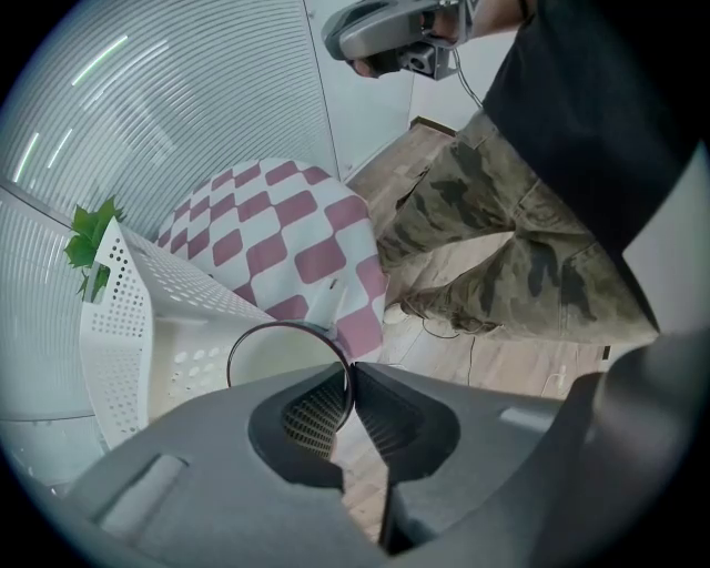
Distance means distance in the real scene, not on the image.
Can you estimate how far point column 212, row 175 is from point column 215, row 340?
73.6 centimeters.
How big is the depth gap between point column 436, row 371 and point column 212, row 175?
36.8 centimeters.
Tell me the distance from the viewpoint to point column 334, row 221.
30.3 centimeters.
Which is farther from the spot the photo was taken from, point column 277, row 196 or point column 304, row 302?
Point column 277, row 196.
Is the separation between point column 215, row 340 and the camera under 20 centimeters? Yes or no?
Yes.
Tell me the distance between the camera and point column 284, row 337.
10.4 centimeters.
